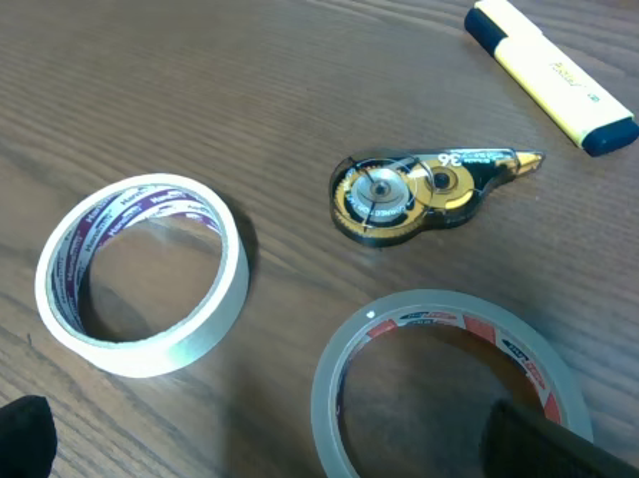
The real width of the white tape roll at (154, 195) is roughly 8.8 cm.
